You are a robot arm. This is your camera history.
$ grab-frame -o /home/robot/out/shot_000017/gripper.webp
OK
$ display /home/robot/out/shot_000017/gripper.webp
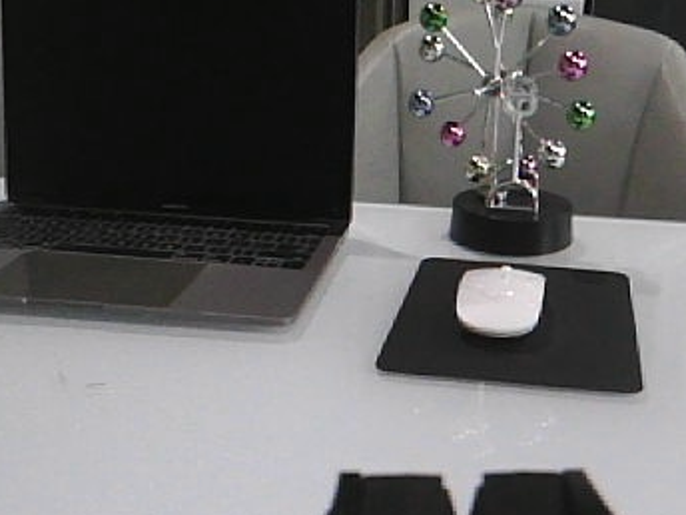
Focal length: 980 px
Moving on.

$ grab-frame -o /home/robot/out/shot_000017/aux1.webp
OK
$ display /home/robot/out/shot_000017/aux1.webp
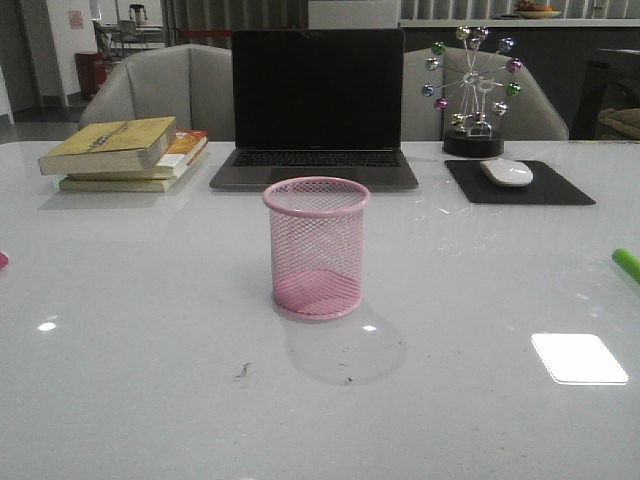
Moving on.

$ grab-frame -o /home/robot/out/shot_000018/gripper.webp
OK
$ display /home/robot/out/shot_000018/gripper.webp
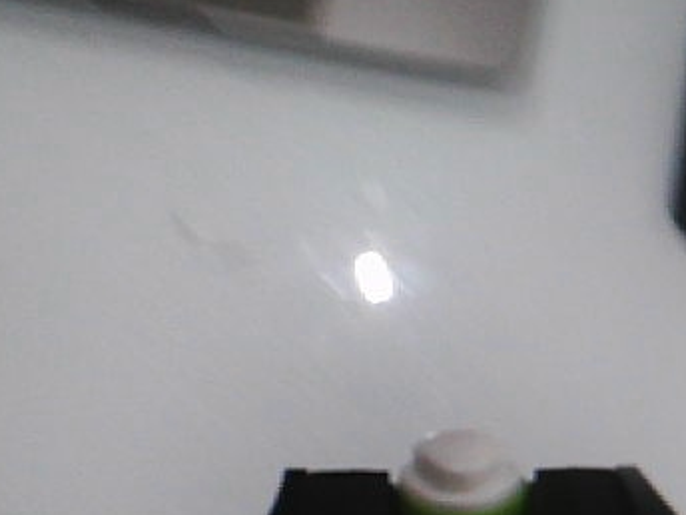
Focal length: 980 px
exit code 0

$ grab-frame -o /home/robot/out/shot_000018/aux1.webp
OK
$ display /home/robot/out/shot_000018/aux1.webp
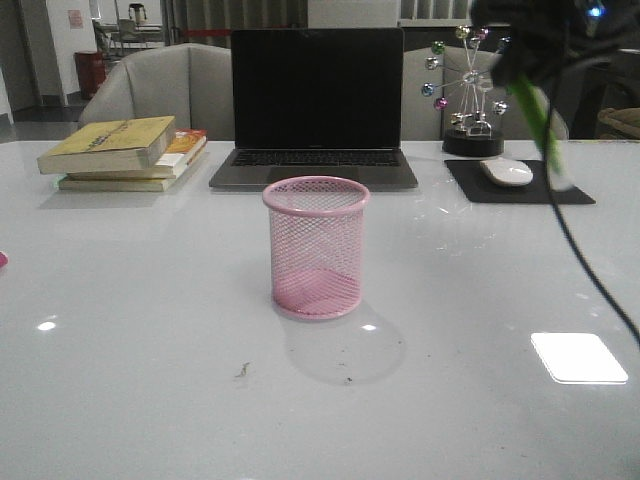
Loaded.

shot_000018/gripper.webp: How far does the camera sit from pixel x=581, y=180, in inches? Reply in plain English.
Looking through the camera, pixel x=581, y=180 is about 14.7 inches away.
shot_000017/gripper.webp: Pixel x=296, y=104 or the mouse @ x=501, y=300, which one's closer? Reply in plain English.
Checking the mouse @ x=501, y=300 against pixel x=296, y=104, the one with less depth is the mouse @ x=501, y=300.
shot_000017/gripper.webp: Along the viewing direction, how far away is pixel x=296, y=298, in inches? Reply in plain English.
Measured from the camera, pixel x=296, y=298 is 27.7 inches away.
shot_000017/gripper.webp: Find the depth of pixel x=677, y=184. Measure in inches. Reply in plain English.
The z-distance from the camera to pixel x=677, y=184 is 37.6 inches.
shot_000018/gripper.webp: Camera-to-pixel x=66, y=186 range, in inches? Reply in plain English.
Seen from the camera, pixel x=66, y=186 lies at a depth of 15.8 inches.
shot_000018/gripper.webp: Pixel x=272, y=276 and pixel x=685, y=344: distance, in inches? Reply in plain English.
The distance separating pixel x=272, y=276 and pixel x=685, y=344 is roughly 6.0 inches.
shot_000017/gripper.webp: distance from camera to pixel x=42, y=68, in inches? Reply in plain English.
The range from the camera to pixel x=42, y=68 is 34.5 inches.
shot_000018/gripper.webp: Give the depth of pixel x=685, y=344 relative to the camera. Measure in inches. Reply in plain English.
From the lens, pixel x=685, y=344 is about 13.2 inches away.
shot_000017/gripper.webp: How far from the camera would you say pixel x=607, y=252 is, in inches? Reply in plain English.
The depth of pixel x=607, y=252 is 32.1 inches.
